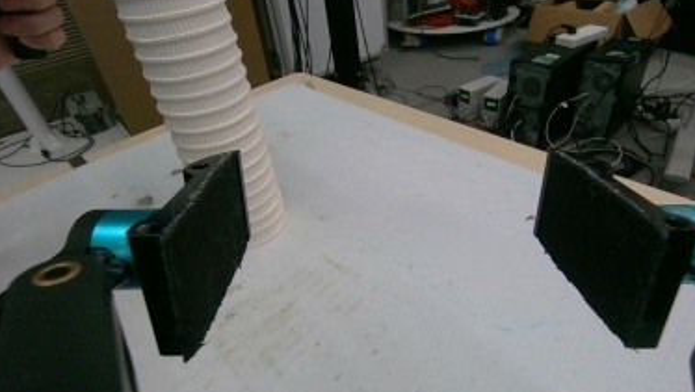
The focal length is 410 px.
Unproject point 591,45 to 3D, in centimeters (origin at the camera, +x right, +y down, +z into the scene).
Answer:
(98.1, -60.5, 157.8)

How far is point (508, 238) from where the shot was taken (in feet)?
1.206

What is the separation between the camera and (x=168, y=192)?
0.509 metres

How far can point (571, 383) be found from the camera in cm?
25.7

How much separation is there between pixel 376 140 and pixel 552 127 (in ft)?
4.454

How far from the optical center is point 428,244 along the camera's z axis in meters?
0.376

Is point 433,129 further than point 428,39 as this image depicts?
No

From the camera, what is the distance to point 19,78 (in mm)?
1954

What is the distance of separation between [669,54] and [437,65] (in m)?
1.297

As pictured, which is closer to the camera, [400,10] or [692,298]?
[692,298]

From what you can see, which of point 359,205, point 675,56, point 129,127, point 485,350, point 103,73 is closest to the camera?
point 485,350

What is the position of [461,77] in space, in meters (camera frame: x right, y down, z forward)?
(0.682, -0.710, 2.386)

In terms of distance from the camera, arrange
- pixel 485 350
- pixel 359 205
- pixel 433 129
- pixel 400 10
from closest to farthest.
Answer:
pixel 485 350 → pixel 359 205 → pixel 433 129 → pixel 400 10

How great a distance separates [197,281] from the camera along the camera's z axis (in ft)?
0.261

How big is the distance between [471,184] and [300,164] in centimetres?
21.6

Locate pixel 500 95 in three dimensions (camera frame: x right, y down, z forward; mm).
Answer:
(675, -442, 1753)

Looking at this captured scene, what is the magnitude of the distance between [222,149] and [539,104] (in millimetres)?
1484

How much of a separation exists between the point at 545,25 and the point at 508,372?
2.606 meters

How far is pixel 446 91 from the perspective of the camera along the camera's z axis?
2.236 m

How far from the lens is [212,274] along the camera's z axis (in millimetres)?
86

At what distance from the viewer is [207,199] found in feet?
0.278

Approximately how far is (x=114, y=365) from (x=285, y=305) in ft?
0.986

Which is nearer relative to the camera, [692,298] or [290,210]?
[692,298]
